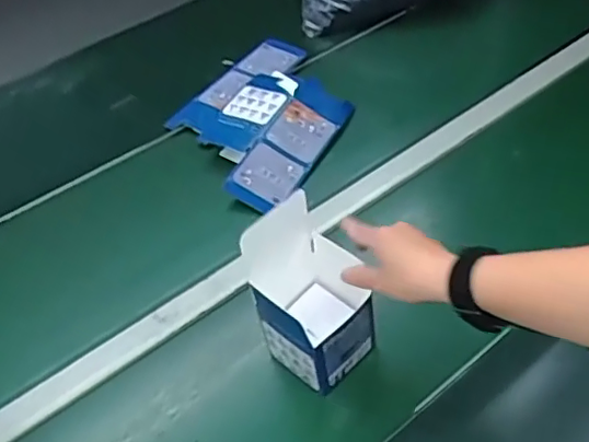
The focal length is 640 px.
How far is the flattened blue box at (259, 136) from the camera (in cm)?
88.3
